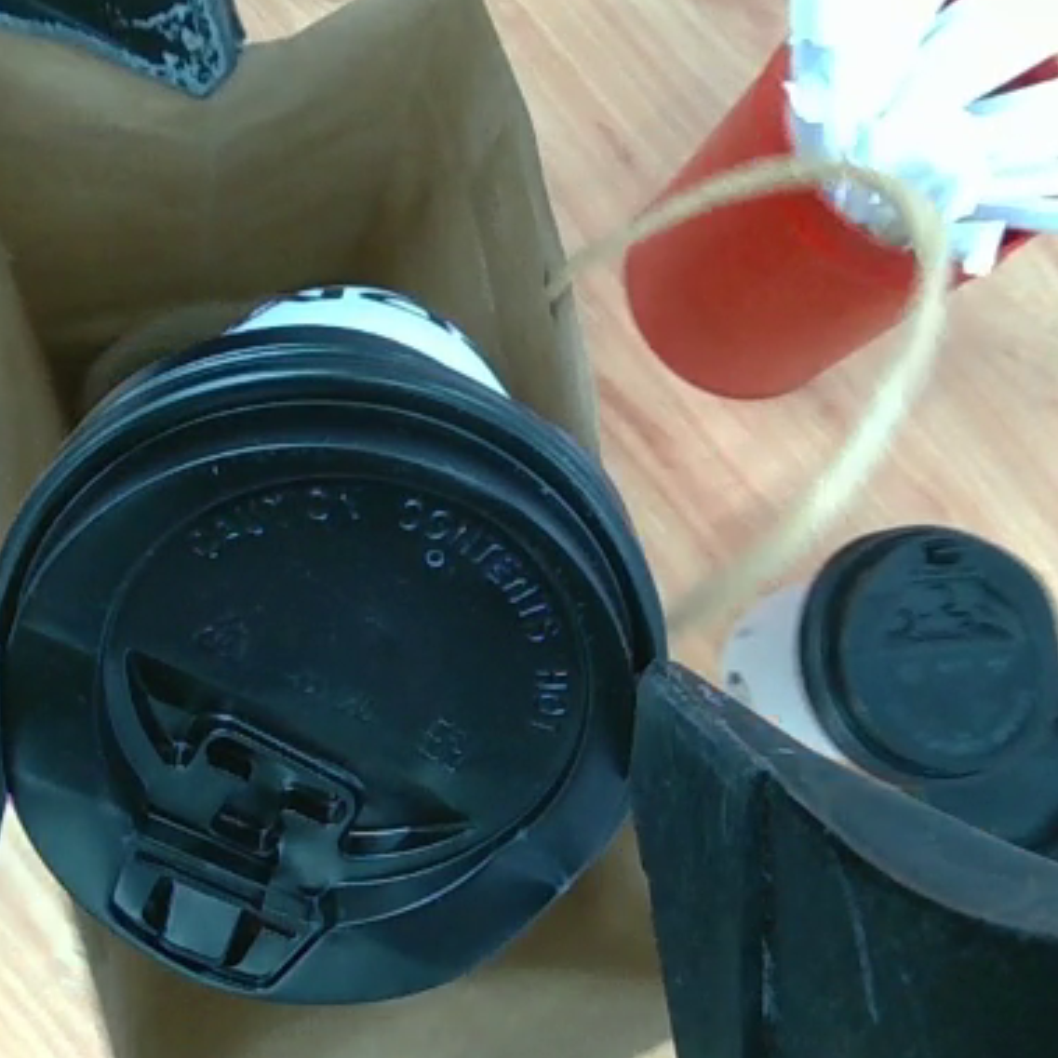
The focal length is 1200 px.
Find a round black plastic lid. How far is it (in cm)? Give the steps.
Position in the image: (930, 654)
Edges: (932, 529), (932, 777)
Size in pixels = 777 - 529 = 248 px
Actual size ≈ 8.1 cm
Distance from the camera = focal length × actual size / size in pixels = 1200 × 8.1 / 248 = 39.2 cm
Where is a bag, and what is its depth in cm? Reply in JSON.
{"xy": [152, 207], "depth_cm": 29.4}
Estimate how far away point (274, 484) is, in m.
0.132
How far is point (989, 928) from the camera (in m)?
0.064
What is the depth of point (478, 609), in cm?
13.7
